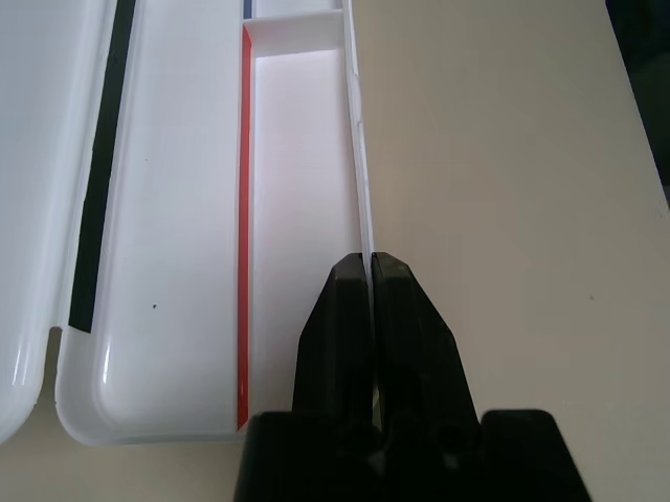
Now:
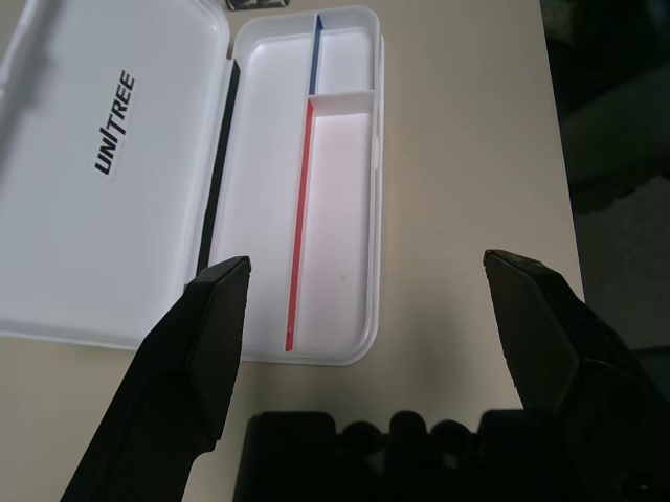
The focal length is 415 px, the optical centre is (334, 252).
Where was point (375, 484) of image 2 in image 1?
on the gripper
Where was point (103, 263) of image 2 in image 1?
out of view
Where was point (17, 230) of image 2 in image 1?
out of view
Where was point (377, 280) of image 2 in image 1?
hidden
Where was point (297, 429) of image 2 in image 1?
on the gripper
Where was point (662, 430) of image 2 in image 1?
on the gripper
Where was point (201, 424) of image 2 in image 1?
on the gripper
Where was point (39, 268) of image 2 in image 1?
out of view
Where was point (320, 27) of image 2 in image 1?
out of view
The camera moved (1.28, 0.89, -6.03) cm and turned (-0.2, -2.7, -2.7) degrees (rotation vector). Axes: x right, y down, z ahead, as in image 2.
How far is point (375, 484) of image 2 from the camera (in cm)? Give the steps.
Match in image 1: it moves with the camera, so can't triangulate
Depth by eye ≈ 5.6 cm
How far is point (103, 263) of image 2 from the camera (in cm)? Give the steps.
Match in image 1: out of view, so can't triangulate
Depth by eye ≈ 16.7 cm
